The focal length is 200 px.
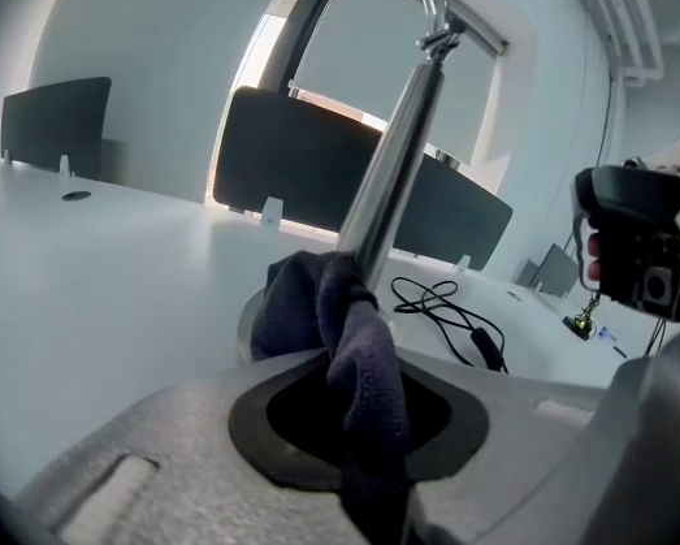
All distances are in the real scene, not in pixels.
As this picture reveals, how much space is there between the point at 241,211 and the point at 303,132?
21.7 centimetres

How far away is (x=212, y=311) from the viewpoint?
0.582 feet

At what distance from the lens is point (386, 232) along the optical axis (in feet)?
0.38

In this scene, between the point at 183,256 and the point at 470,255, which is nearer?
the point at 183,256

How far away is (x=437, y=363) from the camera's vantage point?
8.1 centimetres

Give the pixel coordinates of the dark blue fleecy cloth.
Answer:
(340, 319)

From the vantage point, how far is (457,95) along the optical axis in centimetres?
46.3

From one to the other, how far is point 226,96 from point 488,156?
34.44 inches

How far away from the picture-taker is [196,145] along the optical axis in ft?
1.38

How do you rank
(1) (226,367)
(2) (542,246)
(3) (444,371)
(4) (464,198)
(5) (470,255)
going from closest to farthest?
(3) (444,371)
(1) (226,367)
(4) (464,198)
(5) (470,255)
(2) (542,246)

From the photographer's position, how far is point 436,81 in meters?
0.07

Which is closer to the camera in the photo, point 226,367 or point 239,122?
point 226,367

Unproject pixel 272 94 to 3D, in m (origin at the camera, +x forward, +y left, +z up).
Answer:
(0.270, 0.134, 0.322)

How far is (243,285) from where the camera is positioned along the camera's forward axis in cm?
22.5

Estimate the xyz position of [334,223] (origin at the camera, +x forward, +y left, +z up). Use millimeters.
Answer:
(422, 12, 109)

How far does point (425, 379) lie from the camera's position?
7.2 centimetres

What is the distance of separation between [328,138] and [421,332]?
1.234ft

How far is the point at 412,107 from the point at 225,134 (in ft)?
1.23
